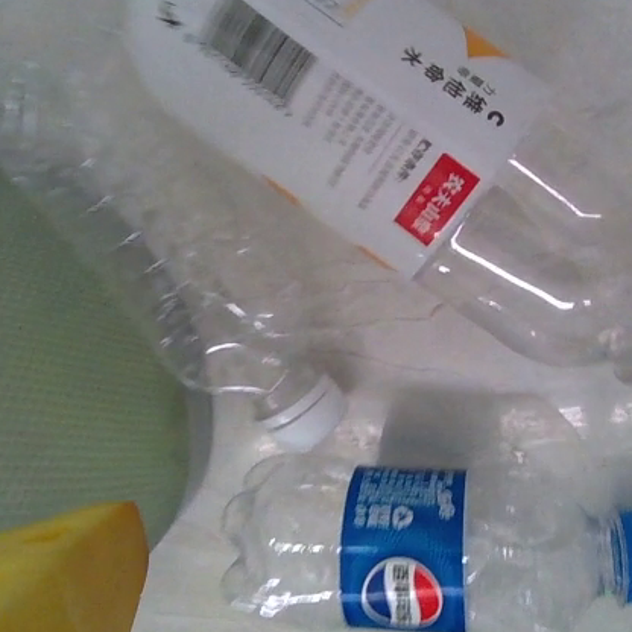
Could you work out how far sideways the hand has to go to line up with the Pepsi bottle at pixel (403,541)? Report lengths in cm.
right: 0.3
As viewed from the wrist camera, by how much is the Pepsi bottle at pixel (403,541) above or below the gripper's line? Report lengths in cm.
down: 8.4
I'd like the distance from the camera to the Pepsi bottle at pixel (403,541). Report lengths in cm.
19.7
